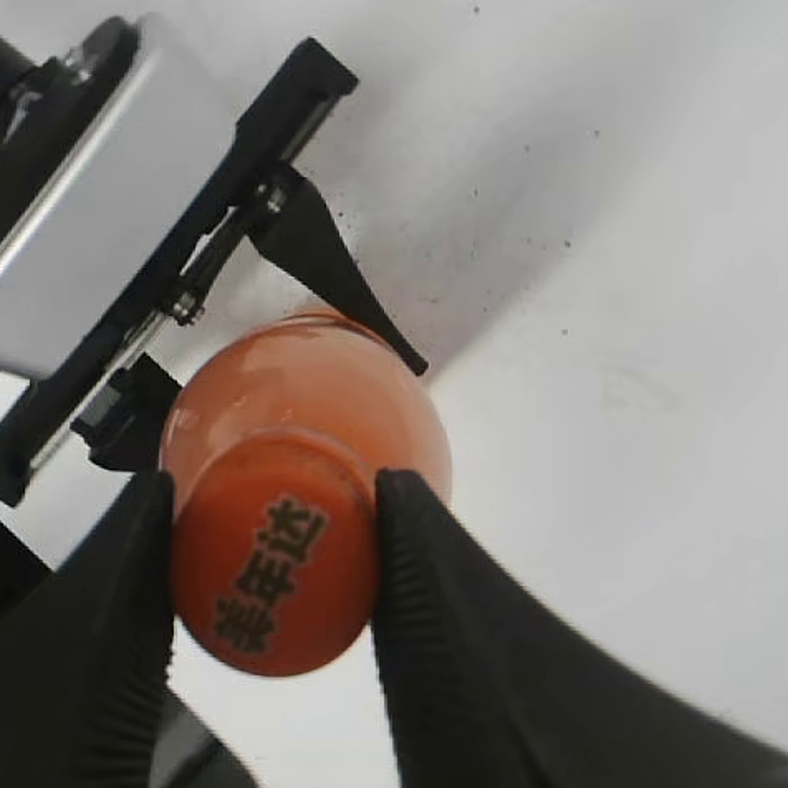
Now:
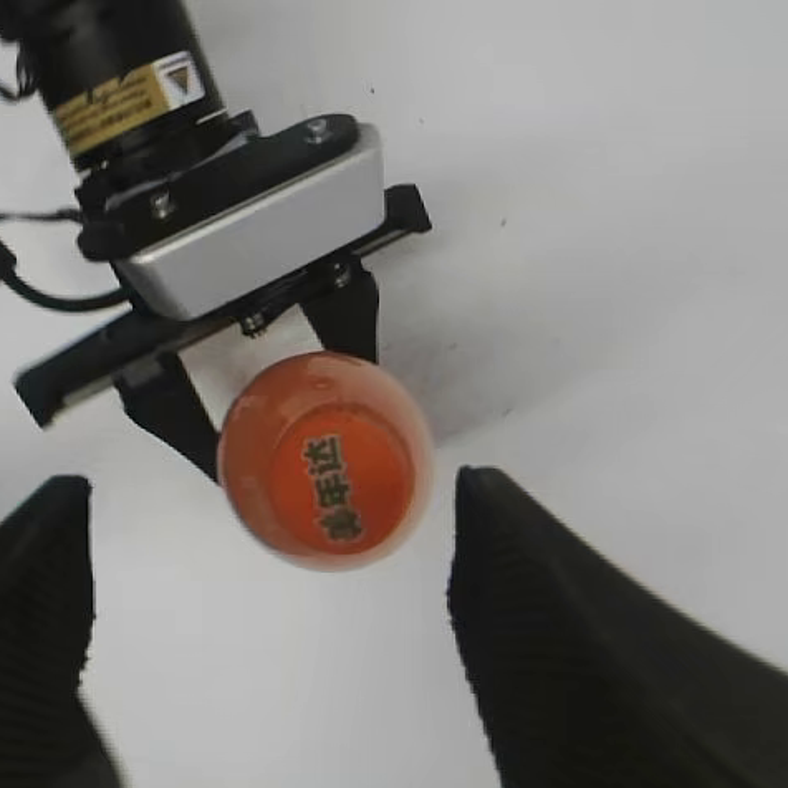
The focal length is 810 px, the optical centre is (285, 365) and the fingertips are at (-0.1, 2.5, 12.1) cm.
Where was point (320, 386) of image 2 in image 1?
[237, 405]
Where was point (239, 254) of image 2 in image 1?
[71, 263]
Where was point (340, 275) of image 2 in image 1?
[270, 197]
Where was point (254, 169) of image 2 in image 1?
[22, 159]
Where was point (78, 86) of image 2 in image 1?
out of view
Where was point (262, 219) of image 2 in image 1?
[62, 217]
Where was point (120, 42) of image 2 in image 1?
out of view
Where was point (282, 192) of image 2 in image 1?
[69, 172]
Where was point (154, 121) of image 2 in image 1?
out of view
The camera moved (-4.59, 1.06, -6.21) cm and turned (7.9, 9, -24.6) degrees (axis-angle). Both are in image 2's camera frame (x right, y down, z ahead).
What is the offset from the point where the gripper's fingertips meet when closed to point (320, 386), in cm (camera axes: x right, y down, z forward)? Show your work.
In image 1: (237, 405)
Lens distortion: small
Corrected for the turn = (237, 405) rotated by (-7.9, -9, 24.6) degrees = (72, 465)
Shift in x = 72 − 320 = -248 px
Pixels from centre = 72 − 285 = -213 px
Depth = (focal length × move right − pixels from centre × move ahead) ÷ shift = (810 × (-4.59) − (-213) × (-6.21)) ÷ (-248) = (-3717.9 − 1322.73) ÷ (-248) = -5040.63 ÷ (-248) = 20.3 cm
Right of the camera = (x − centre x) × depth ÷ focal length = (320 − 285) × 20.3 ÷ 810 = 0.9 cm
Down from the camera = (y − centre y) × depth ÷ focal length = (386 − 365) × 20.3 ÷ 810 = 0.5 cm
From the fingertips = (right, down, depth) − fingertips = (0.9, 0.5, 20.3) − (-0.1, 2.5, 12.1) = (1.0, -2.0, 8.2) cm
Would the fingertips close on that exact spot? no
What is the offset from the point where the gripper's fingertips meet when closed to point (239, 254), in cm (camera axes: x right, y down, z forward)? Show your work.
In image 1: (71, 263)
Lens distortion: small
Corrected for the turn = (71, 263) rotated by (-7.9, -9, 24.6) degrees = (-22, 260)
Shift in x = -22 − 239 = -261 px
Pixels from centre = -22 − 285 = -307 px
Depth = (focal length × move right − pixels from centre × move ahead) ÷ shift = (810 × (-4.59) − (-307) × (-6.21)) ÷ (-261) = (-3717.9 − 1906.47) ÷ (-261) = -5624.37 ÷ (-261) = 21.5 cm
Right of the camera = (x − centre x) × depth ÷ focal length = (239 − 285) × 21.5 ÷ 810 = -1.2 cm
Down from the camera = (y − centre y) × depth ÷ focal length = (254 − 365) × 21.5 ÷ 810 = -2.9 cm
From the fingertips = (right, down, depth) − fingertips = (-1.2, -2.9, 21.5) − (-0.1, 2.5, 12.1) = (-1.1, -5.4, 9.4) cm
Would the fingertips close on that exact spot? no
